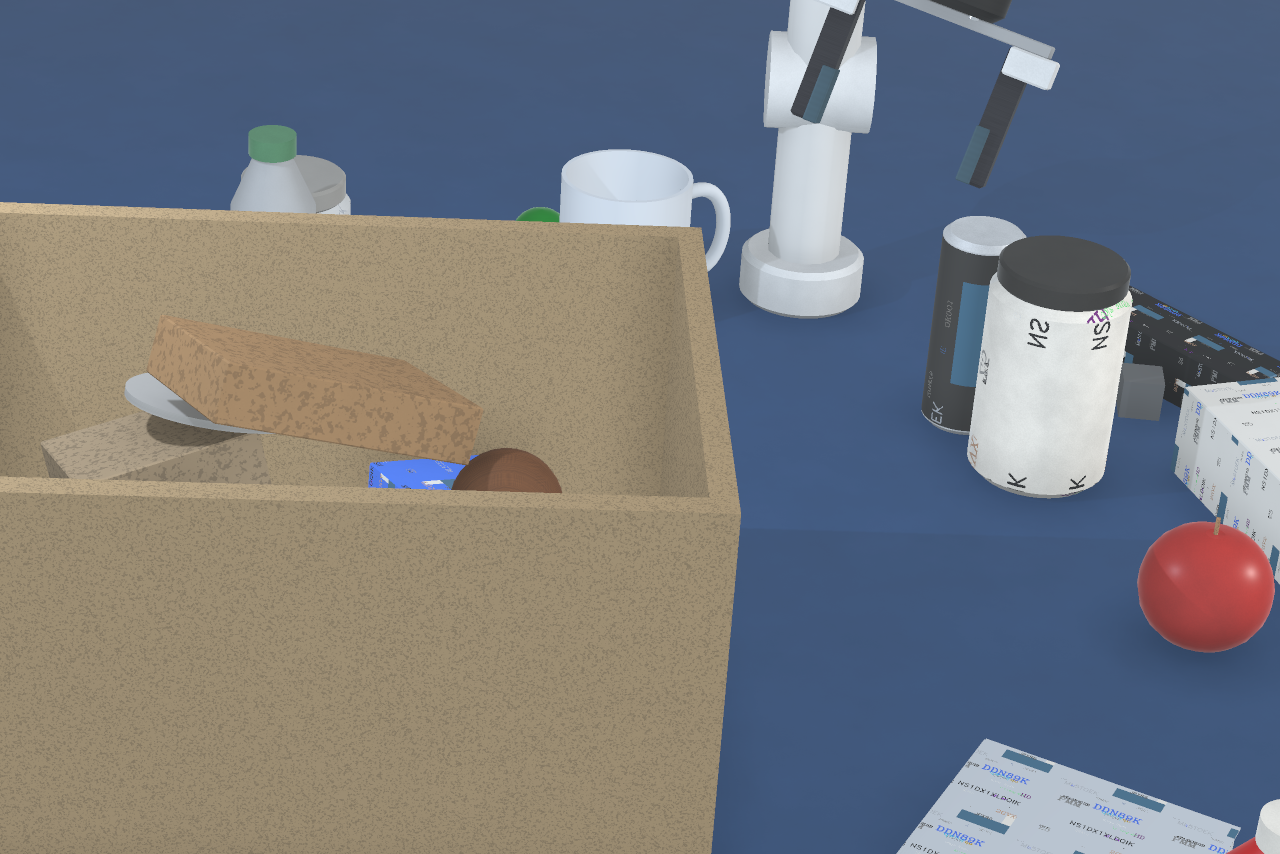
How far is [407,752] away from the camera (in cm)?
121.0

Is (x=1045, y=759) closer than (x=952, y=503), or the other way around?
(x=1045, y=759)

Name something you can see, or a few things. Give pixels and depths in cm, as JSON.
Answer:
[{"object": "box", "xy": [312, 391], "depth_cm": 124.0}, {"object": "jar", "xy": [1050, 366], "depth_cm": 157.2}]

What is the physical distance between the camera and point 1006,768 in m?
1.334

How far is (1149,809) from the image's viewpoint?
1311mm

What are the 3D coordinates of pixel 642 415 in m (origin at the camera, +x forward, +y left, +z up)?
(1.456, -0.001, 0.006)

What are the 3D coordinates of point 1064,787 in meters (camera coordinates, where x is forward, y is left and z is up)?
(1.323, -0.214, -0.182)

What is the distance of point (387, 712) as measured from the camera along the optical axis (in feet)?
3.932

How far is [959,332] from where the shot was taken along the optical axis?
165.1 cm

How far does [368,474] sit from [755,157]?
688mm

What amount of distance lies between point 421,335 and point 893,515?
33.6 cm

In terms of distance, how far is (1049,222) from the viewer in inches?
78.28

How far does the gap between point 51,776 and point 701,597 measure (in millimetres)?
312

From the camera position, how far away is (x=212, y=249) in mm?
1397

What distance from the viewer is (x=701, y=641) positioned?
3.891 feet

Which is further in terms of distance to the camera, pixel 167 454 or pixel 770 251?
pixel 770 251

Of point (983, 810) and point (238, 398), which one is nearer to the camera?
point (238, 398)

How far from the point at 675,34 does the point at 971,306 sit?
730 mm
